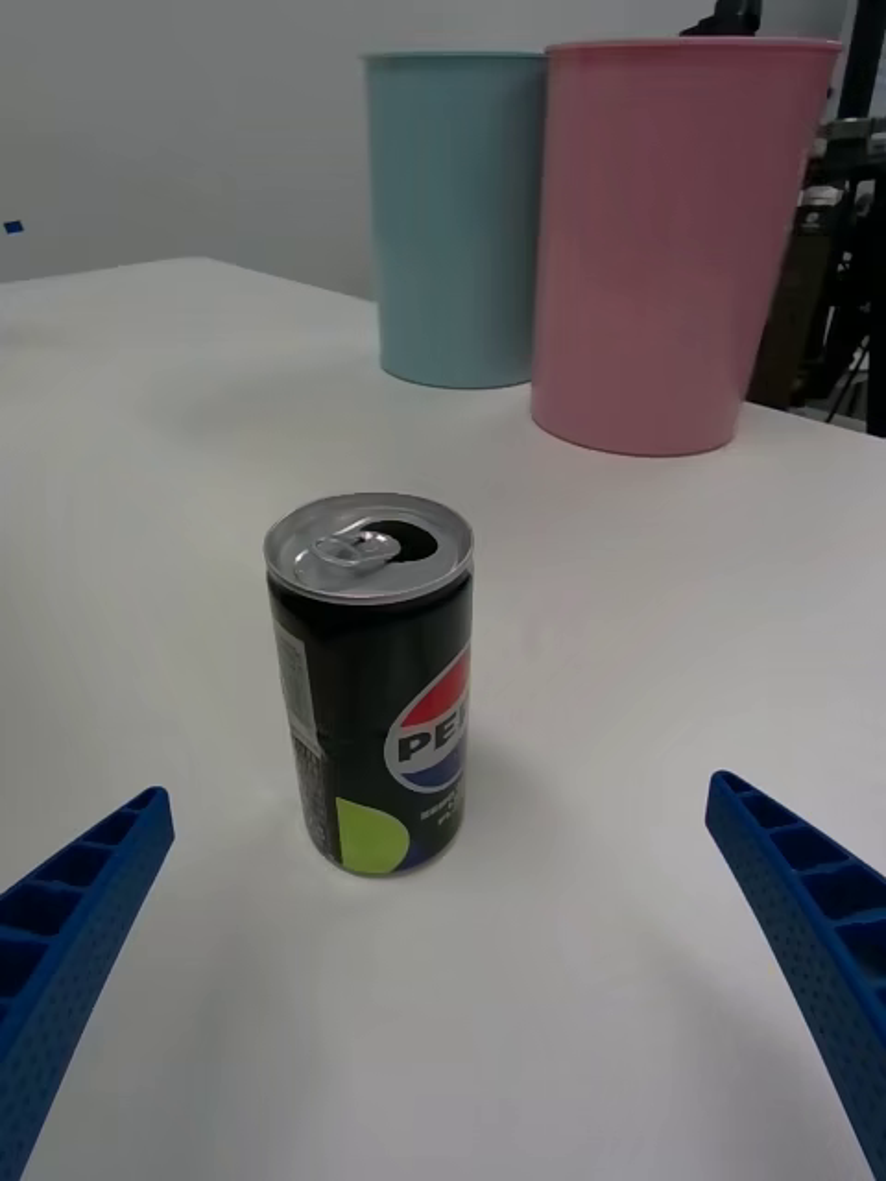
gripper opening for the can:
4.8 cm
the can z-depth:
17.7 cm
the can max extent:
11.3 cm
